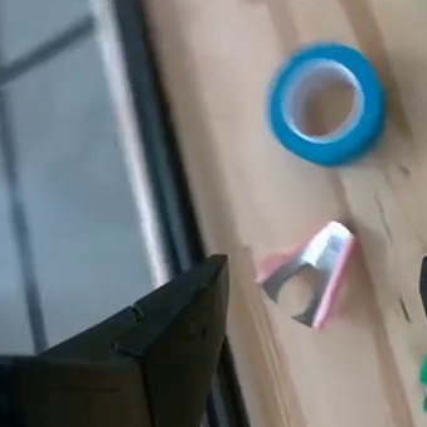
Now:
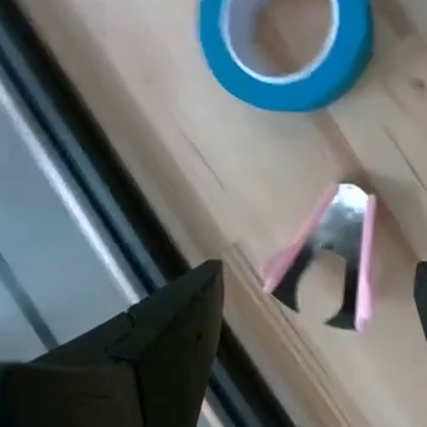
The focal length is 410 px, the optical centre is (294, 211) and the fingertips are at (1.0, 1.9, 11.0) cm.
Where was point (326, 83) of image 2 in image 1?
[343, 149]
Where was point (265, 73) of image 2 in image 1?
[304, 133]
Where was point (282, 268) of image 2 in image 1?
[274, 269]
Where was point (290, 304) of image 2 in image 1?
[272, 296]
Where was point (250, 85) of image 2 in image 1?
[292, 137]
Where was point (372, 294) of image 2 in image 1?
[332, 306]
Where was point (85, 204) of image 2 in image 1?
[151, 191]
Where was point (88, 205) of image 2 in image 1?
[154, 192]
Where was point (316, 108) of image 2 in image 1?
[332, 166]
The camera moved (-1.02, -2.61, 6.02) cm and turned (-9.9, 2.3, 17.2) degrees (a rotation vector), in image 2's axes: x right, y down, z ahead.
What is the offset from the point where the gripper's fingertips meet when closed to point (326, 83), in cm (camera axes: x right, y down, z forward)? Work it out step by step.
Match in image 1: (343, 149)
Lens distortion: small
Without the rotation = (343, 149) rotated by (9.9, -2.3, -17.2) degrees = (296, 65)
Disparity in x = 296 - 326 = -30 px
Pixels from centre = 296 - 294 = 2 px
Depth = (focal length · move right - pixels from centre · move ahead) / disparity = (410 · (-1.02) - 2 · 6.02) / (-30) = (-418.2 - 12.04) / (-30) = -430.24 / (-30) = 14.3 cm
Right of the camera = (x - centre x) · depth / focal length = (326 - 294) · 14.3 / 410 = 1.1 cm
Down from the camera = (y - centre y) · depth / focal length = (83 - 211) · 14.3 / 410 = -4.5 cm
From the fingertips = (right, down, depth) - fingertips = (1.1, -4.5, 14.3) - (1.0, 1.9, 11.0) = (0.1, -6.4, 3.3) cm
Between the fingers? no
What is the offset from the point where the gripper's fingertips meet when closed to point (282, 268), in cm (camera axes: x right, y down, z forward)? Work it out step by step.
Match in image 1: (274, 269)
Lens distortion: small
Without the rotation = (274, 269) rotated by (9.9, -2.3, -17.2) degrees = (265, 205)
Disparity in y = 205 - 268 = -63 px
Pixels from centre = 205 - 211 = -6 px
Depth = (focal length · move down - pixels from centre · move ahead) / disparity = (410 · (-2.61) - (-6) · 6.02) / (-63) = (-1070.1 - (-36.12)) / (-63) = -1033.98 / (-63) = 16.4 cm
Right of the camera = (x - centre x) · depth / focal length = (282 - 294) · 16.4 / 410 = -0.5 cm
Down from the camera = (y - centre y) · depth / focal length = (268 - 211) · 16.4 / 410 = 2.3 cm
From the fingertips = (right, down, depth) - fingertips = (-0.5, 2.3, 16.4) - (1.0, 1.9, 11.0) = (-1.5, 0.4, 5.4) cm
Between the fingers? no
